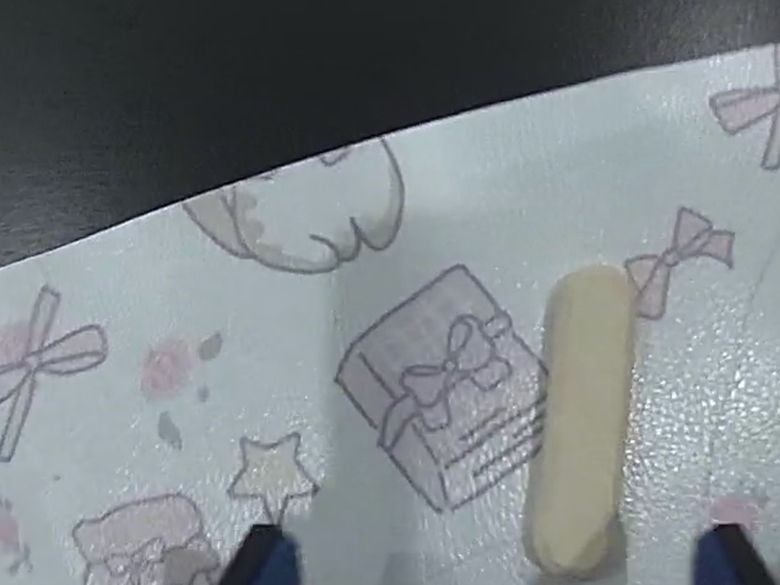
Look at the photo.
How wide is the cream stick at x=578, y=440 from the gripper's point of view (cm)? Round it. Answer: about 2 cm
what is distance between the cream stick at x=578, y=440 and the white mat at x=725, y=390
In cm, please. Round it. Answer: about 3 cm
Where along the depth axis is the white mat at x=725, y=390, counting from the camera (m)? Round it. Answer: about 0.16 m
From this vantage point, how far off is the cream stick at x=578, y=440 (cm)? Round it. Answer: about 15 cm
